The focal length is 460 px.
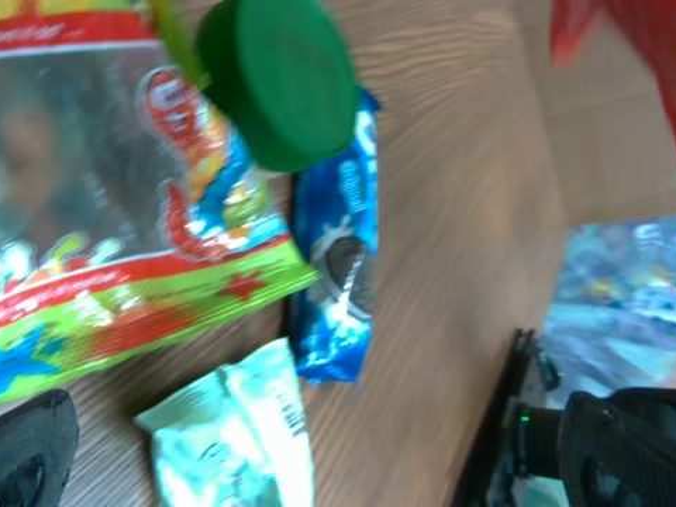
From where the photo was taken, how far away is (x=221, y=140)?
14.2cm

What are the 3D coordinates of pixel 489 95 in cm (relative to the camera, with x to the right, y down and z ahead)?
(19.4, -20.4, 60.1)

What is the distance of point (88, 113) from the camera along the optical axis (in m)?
0.125

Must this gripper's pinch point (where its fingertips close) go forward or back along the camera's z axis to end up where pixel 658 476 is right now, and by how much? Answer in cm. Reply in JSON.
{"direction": "back", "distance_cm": 2.4}

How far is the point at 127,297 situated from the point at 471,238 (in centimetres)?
39.9

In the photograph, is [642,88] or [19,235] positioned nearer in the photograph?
[19,235]

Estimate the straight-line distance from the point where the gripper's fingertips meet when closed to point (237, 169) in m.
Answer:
0.087

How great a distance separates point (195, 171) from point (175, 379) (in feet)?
0.334

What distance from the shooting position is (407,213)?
38.7 cm

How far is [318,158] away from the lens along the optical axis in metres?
0.165

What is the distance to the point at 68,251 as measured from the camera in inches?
5.40

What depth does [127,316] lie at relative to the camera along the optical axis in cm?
15.6

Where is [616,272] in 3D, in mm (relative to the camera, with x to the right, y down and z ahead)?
(539, 37, 917)

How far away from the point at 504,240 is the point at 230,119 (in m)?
0.494

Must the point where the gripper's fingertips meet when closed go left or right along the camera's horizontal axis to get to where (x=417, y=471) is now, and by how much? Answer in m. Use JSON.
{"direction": "right", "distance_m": 0.067}

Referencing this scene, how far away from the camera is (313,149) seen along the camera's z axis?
159 millimetres

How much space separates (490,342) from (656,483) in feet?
1.483

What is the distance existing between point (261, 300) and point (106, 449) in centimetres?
8.4

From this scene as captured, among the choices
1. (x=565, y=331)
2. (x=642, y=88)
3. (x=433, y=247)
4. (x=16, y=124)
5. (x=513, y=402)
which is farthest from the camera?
(x=565, y=331)

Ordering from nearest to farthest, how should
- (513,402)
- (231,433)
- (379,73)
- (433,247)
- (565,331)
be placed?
1. (231,433)
2. (379,73)
3. (433,247)
4. (513,402)
5. (565,331)

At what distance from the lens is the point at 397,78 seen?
15.88 inches

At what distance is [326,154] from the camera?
0.165m

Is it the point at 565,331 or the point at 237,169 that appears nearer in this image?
the point at 237,169

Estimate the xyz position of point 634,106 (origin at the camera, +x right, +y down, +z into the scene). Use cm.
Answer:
(47.9, -23.9, 76.5)

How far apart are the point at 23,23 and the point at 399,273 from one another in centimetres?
29.2

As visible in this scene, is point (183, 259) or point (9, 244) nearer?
point (9, 244)

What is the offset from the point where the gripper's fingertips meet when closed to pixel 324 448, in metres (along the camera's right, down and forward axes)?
(-0.002, 0.082, 0.177)
